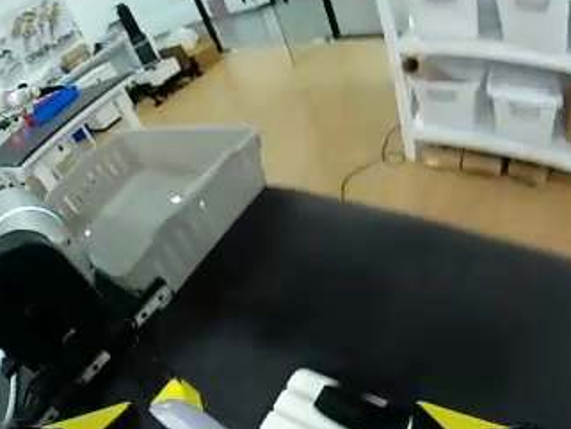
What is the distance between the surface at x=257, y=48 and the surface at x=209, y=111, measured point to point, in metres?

1.38

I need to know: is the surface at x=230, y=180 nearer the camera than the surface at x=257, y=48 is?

yes

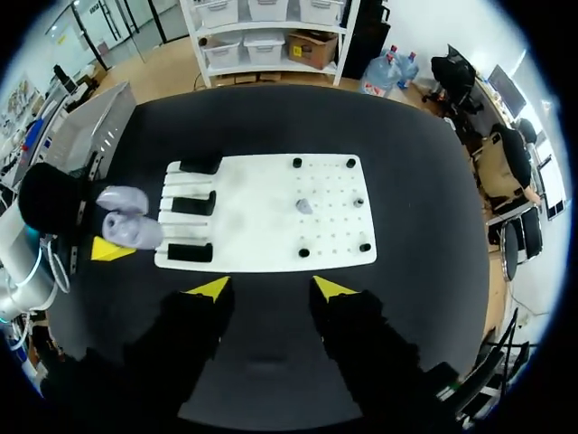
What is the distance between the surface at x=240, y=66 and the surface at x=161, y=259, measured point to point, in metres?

1.59

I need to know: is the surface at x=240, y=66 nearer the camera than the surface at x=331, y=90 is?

no

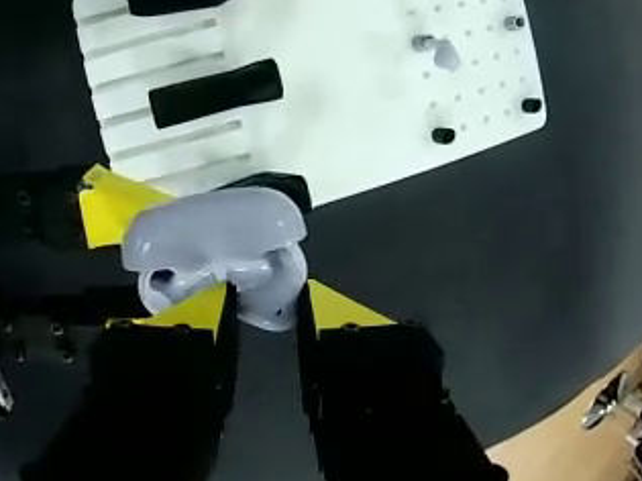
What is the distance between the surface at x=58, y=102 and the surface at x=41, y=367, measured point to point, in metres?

0.19

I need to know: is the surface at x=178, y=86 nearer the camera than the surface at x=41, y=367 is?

yes

